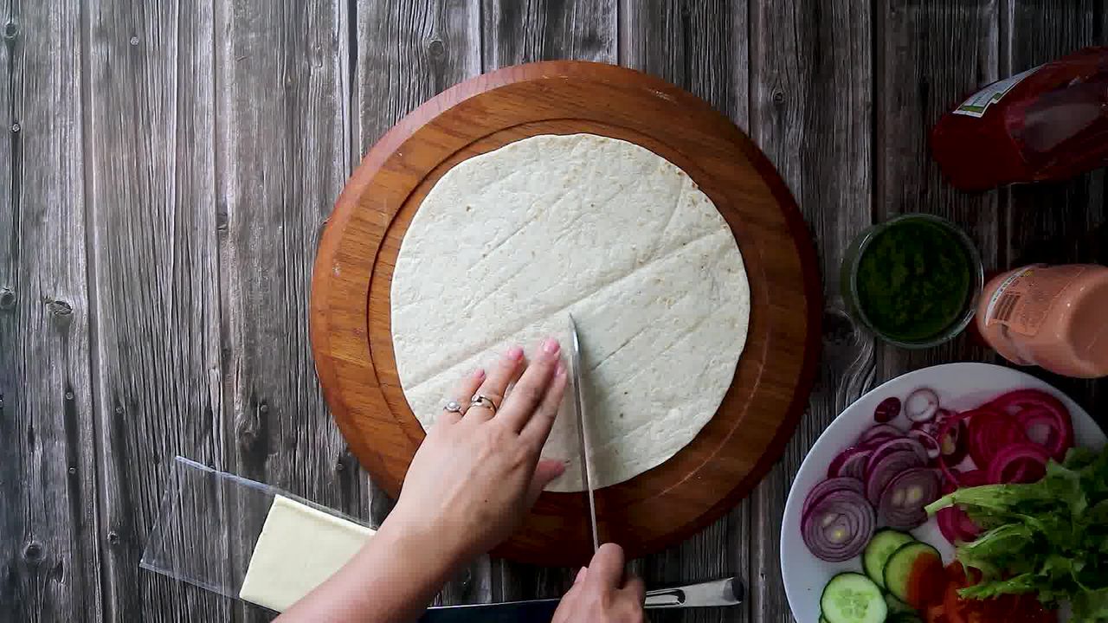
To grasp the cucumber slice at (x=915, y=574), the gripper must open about 4.5cm.
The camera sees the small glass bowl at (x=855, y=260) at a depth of 60.4cm.
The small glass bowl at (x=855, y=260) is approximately 9.6cm in width.
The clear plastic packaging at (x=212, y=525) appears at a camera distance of 63.6cm.
